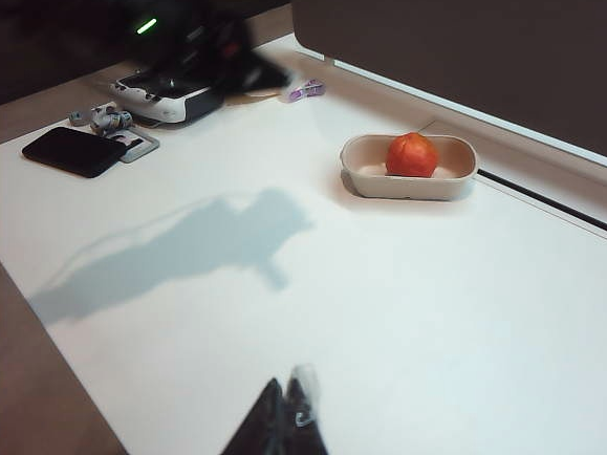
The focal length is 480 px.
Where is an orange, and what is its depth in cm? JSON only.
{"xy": [411, 154], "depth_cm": 65.4}
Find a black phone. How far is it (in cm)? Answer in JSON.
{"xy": [72, 150], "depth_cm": 78.7}
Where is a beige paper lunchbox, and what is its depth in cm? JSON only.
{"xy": [356, 178], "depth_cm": 65.8}
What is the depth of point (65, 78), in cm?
264.0
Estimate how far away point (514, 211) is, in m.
0.65
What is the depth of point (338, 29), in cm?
95.4
